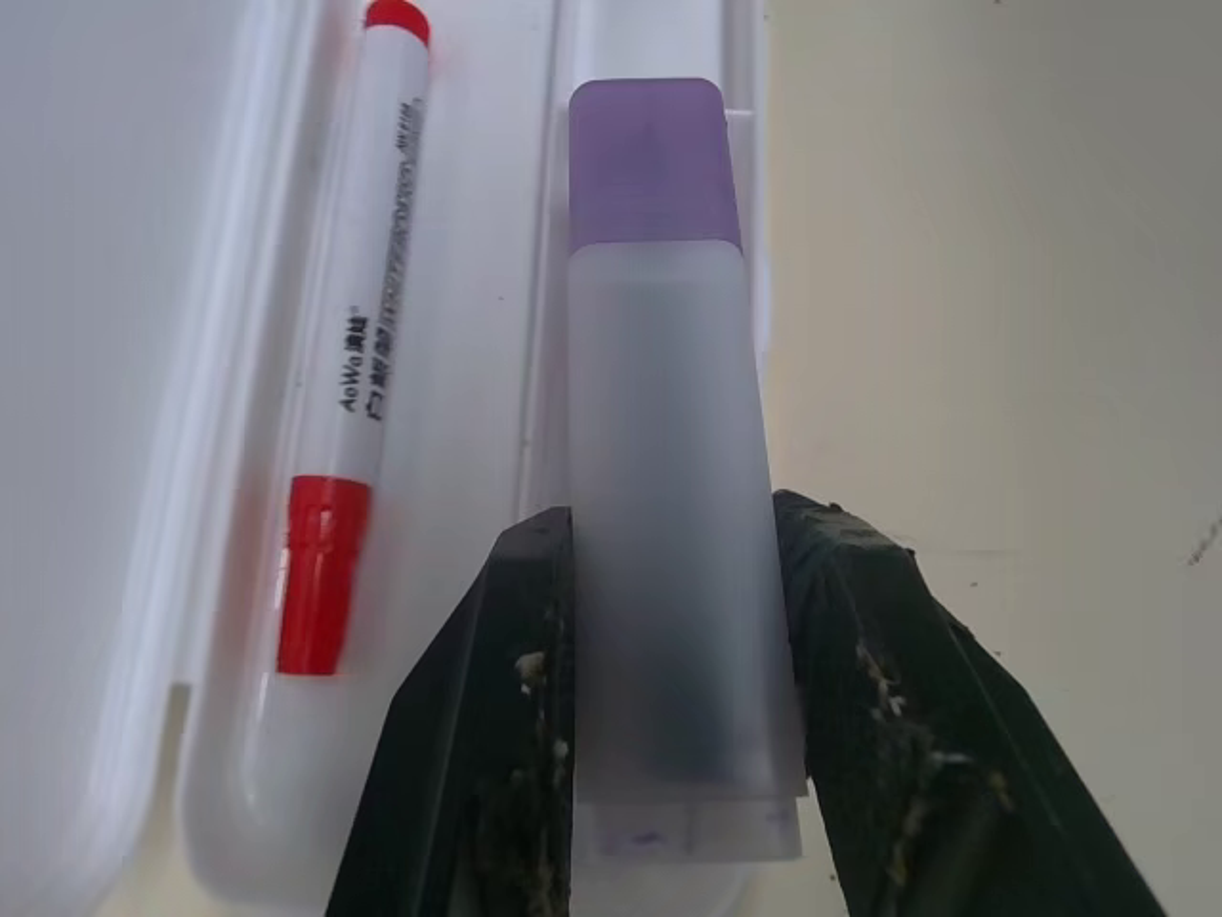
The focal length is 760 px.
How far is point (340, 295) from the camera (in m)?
0.14
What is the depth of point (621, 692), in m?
0.08
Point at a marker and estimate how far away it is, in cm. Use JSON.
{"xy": [350, 367], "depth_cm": 13.4}
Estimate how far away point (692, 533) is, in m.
0.09
